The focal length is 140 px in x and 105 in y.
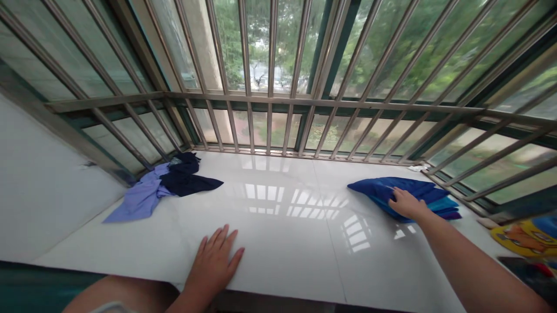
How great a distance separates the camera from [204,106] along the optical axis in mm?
712

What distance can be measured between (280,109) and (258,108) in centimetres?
11.2

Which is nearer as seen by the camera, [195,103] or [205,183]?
[205,183]

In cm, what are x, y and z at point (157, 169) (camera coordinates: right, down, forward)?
(-57.3, 11.0, 66.2)

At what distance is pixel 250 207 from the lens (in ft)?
5.179

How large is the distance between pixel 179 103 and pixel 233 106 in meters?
0.280

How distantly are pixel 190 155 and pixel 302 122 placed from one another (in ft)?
2.279

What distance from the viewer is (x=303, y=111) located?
677mm

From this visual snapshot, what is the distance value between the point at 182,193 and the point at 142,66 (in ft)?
2.350

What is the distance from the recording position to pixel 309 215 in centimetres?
143.4

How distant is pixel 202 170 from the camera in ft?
3.454

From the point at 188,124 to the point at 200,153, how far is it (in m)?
0.246

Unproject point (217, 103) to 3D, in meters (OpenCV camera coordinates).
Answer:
(-0.308, -0.351, 0.730)

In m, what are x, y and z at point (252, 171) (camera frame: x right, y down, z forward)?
(-0.172, 0.202, 1.051)

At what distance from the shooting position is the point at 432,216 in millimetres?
367

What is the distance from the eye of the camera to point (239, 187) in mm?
1249

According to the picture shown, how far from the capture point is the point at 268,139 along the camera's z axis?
0.778 m

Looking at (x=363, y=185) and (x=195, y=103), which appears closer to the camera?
(x=363, y=185)

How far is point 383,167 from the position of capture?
846 mm

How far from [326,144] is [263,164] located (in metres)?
3.967
